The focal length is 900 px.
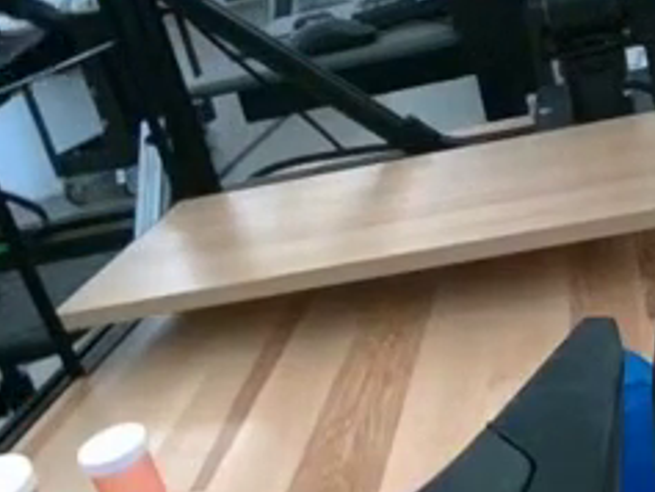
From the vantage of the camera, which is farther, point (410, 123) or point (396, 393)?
point (410, 123)

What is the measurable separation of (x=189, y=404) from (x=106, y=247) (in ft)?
1.316

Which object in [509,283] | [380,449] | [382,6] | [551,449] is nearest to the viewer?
[551,449]

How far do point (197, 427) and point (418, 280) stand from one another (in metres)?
0.179

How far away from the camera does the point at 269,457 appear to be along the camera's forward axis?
0.494m

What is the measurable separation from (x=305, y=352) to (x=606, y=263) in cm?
20.2

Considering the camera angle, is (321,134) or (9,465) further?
(321,134)

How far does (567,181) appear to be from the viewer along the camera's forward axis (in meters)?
0.597

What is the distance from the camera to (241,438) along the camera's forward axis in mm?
522

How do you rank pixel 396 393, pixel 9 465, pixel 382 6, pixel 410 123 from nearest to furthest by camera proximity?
pixel 9 465, pixel 396 393, pixel 410 123, pixel 382 6

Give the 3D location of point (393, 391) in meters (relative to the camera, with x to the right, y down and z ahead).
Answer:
(0.039, 0.081, 0.510)

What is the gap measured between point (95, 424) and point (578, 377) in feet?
1.806

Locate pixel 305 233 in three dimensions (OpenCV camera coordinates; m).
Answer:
(-0.012, -0.009, 0.659)

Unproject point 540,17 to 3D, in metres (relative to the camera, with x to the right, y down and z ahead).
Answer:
(0.167, -0.181, 0.686)

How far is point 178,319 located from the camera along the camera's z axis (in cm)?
71.9

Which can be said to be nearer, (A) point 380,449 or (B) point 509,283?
(A) point 380,449

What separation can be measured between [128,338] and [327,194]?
7.04 inches

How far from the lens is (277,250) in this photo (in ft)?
2.101

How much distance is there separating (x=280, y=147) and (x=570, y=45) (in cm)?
34.2

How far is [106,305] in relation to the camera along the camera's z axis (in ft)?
2.103

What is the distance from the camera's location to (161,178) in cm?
82.2

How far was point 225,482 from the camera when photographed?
1.597 feet

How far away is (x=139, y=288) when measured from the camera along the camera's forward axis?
652mm
